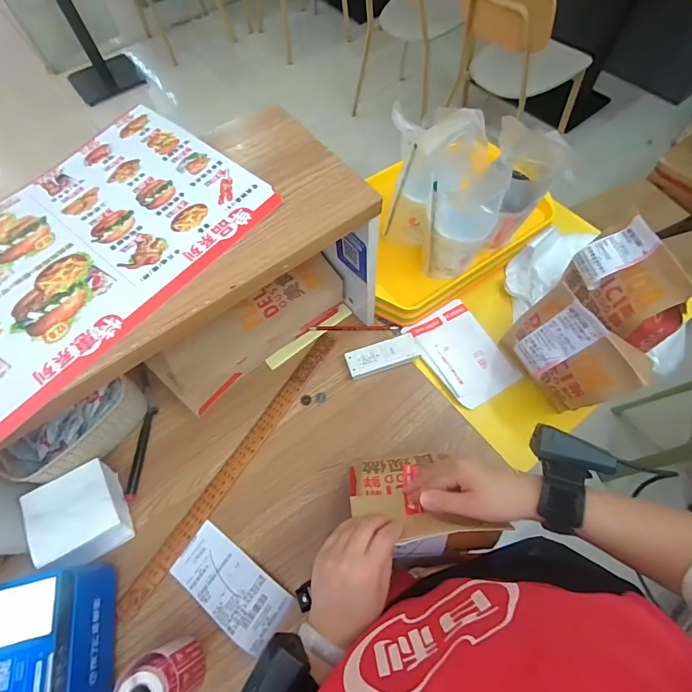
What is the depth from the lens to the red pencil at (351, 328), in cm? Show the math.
Edge pixels: (313, 328), (399, 328)
True size parallel to the image plane ≈ 15.4 cm
Apparent size = 399 - 313 = 86 px
Focal length ≈ 390 px
Distance = focal length × true size / apparent size = 390 × 15.4 / 86 = 69.8 cm
